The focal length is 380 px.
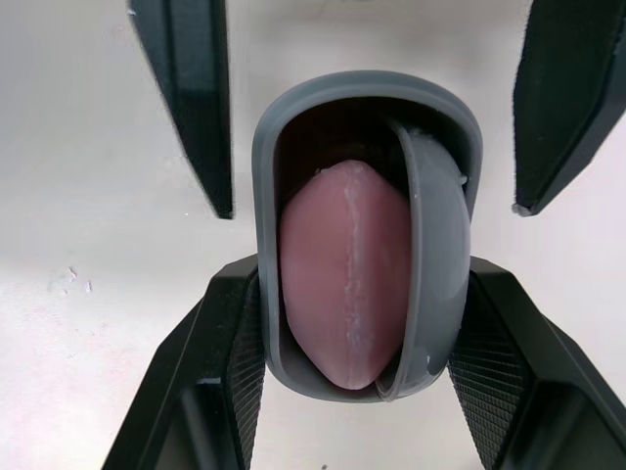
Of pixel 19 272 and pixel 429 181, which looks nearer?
pixel 429 181

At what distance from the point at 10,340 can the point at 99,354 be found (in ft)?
0.104

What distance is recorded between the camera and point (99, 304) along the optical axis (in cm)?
13.5

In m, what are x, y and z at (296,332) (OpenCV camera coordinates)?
(-0.003, 0.018, 0.070)

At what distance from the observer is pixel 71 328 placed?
0.136m

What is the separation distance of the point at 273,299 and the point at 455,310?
3.2 cm

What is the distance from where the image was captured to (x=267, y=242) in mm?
68

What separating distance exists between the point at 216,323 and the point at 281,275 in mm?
14

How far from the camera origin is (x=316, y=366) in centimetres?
7.7

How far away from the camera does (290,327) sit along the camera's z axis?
7.2cm

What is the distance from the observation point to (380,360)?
2.54 inches

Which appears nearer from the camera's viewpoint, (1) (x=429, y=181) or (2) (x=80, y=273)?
(1) (x=429, y=181)

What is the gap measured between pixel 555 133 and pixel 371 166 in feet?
0.137

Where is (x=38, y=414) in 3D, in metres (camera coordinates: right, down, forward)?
(-0.101, 0.065, 0.138)

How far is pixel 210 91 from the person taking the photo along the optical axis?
0.065m

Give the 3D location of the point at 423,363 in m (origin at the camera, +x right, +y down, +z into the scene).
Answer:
(0.018, 0.021, 0.064)

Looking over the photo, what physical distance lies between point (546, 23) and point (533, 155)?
28mm

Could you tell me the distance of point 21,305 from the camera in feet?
0.442

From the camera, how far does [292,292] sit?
0.219ft

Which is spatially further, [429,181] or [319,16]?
[319,16]

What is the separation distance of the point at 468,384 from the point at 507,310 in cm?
1.8
